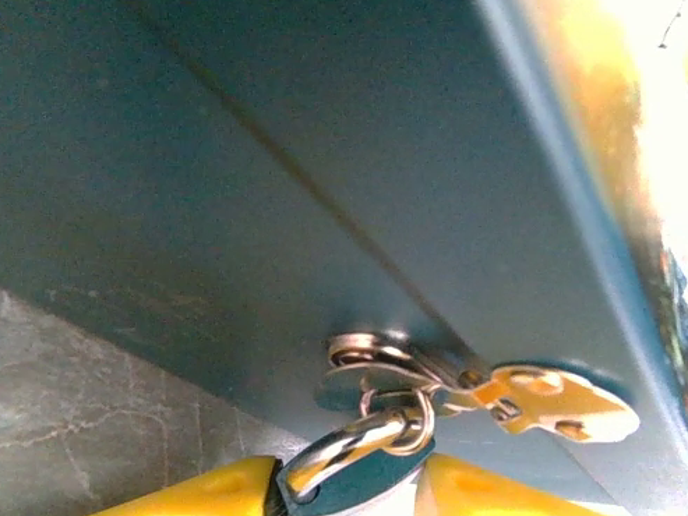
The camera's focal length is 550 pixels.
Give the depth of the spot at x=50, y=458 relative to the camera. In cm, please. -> 7.6 centimetres
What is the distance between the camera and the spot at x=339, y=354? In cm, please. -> 7.1 centimetres
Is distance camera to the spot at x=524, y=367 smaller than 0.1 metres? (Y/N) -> Y
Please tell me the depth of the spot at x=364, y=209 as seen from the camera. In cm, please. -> 4.9 centimetres
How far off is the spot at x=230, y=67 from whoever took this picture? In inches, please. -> 1.5 inches
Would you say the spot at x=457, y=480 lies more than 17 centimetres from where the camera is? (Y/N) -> N
